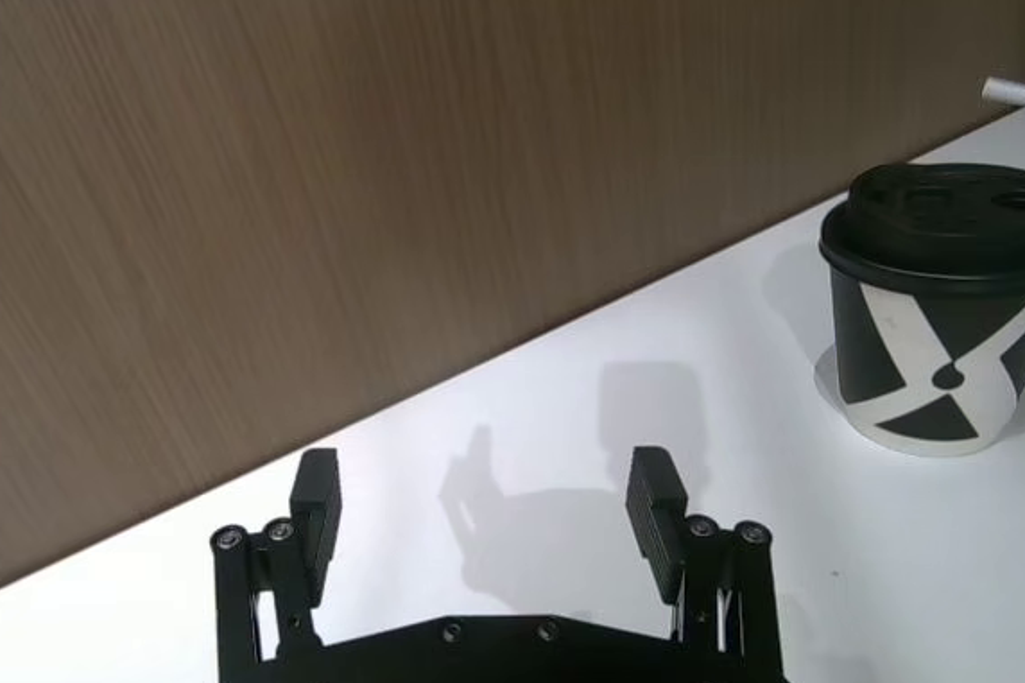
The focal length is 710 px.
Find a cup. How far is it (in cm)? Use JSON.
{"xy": [929, 242], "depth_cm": 25.3}
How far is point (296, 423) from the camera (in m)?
0.405
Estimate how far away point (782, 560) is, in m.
0.268
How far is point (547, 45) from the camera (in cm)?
37.9
